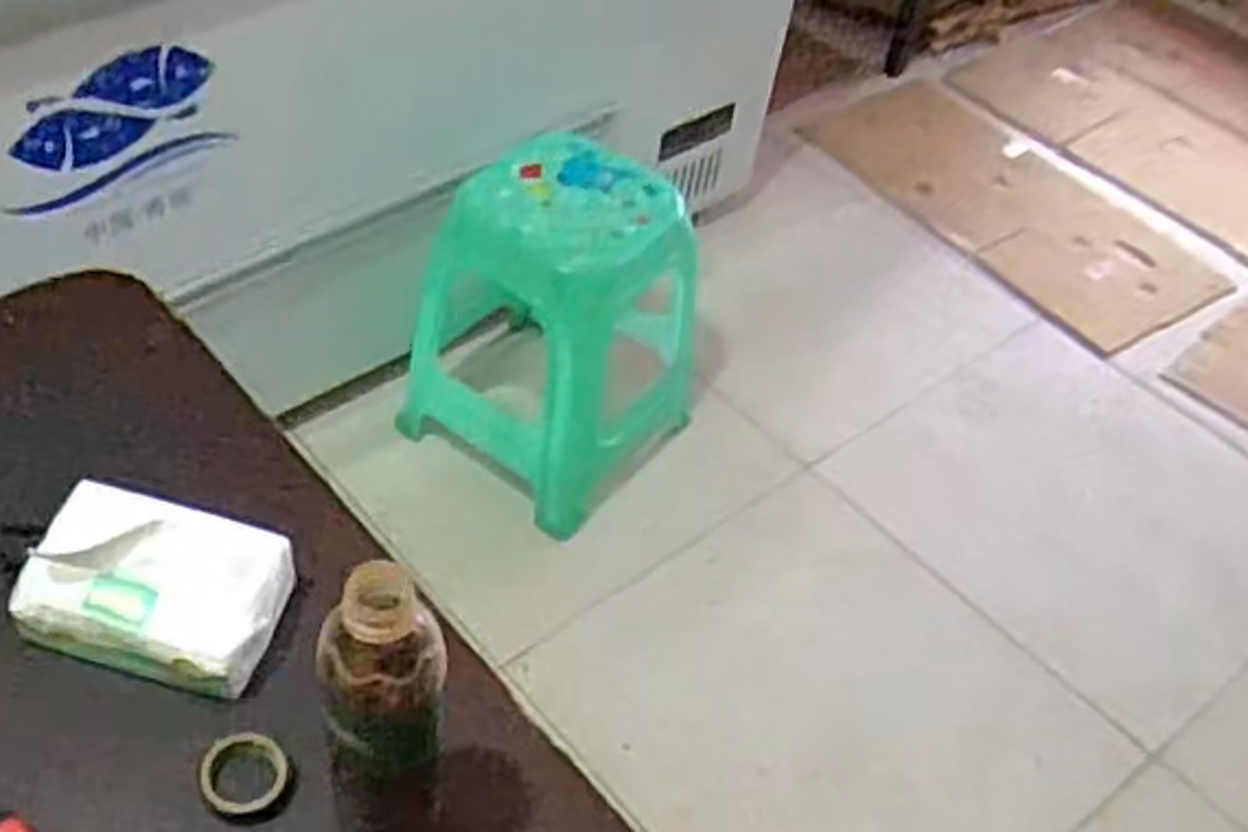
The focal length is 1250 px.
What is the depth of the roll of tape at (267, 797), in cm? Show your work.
Endpoints: (197, 774), (292, 774)
Actual size ≈ 5.2 cm
Apparent size = 292 − 197 = 95 px
Depth = focal length × actual size / apparent size = 1250 × 5.2 / 95 = 68.4 cm
